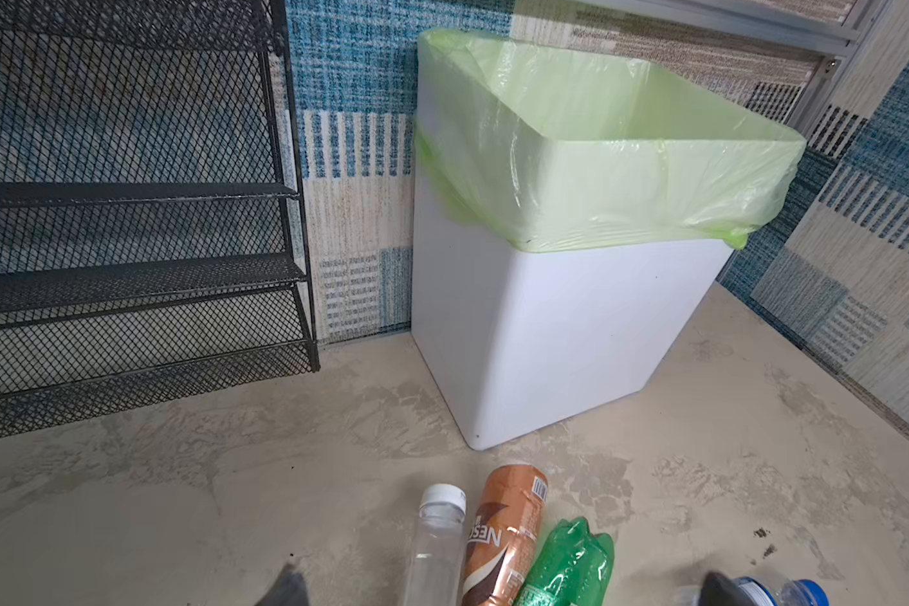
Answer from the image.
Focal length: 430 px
Which side should the gripper move toward to increase its distance from the bin at (597, 175)?

left

As pictured, are the gripper fingers to the right or the left of the blue cap at (816, 591)?

left

If the camera-carrying gripper advances 8 cm, do the fingertips stop short of the point even with the blue cap at (816, 591)?

yes

Can you tell me whether the gripper should move up or down in the image to get away from the bin at (597, 175)?

down

In this image, would the blue cap at (816, 591) be right or left of the brown bottle?

right

Considering only the vertical axis of the image, is the bin at (597, 175) down or up from the brown bottle?

up

To land on the blue cap at (816, 591), should the bin at (597, 175) move up or down on screen?

down

